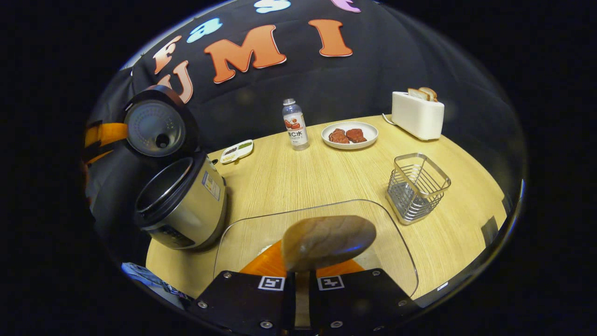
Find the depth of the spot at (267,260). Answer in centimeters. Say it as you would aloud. nine centimetres
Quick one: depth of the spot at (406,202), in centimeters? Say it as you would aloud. nineteen centimetres
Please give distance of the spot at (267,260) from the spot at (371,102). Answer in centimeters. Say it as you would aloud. eighty-two centimetres
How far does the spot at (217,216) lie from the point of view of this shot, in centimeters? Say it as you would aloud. twenty-six centimetres
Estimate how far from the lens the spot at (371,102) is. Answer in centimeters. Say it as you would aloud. sixty-four centimetres
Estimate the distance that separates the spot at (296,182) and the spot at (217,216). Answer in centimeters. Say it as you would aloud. twenty-one centimetres
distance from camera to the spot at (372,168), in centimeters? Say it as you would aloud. thirty-six centimetres
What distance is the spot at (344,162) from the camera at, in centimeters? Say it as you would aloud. forty-one centimetres
